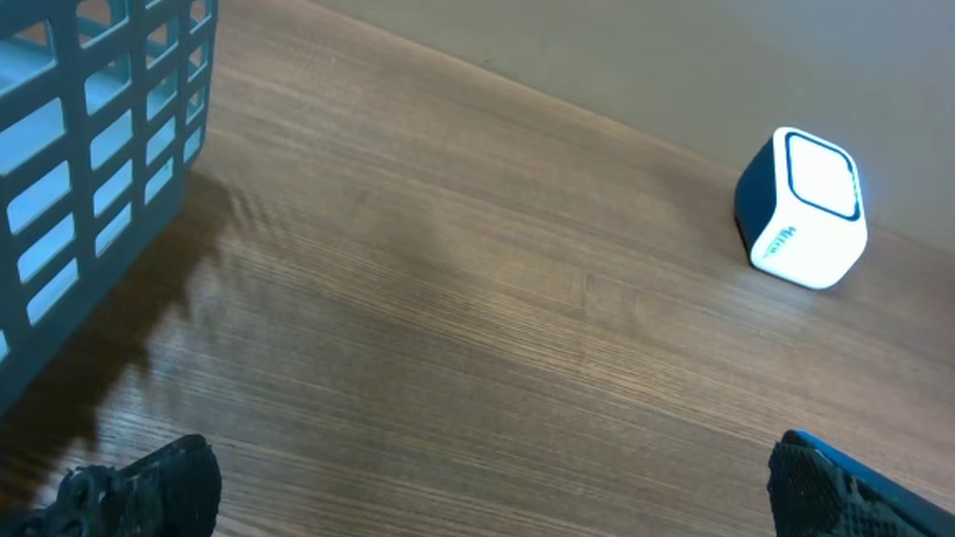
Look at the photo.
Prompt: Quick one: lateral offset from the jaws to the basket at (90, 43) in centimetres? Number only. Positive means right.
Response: -12.1

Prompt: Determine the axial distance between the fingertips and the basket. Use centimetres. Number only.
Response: 10.1

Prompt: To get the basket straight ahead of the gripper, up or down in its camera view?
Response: up

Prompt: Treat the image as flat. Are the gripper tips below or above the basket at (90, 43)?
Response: below

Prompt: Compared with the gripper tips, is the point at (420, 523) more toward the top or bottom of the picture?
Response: bottom

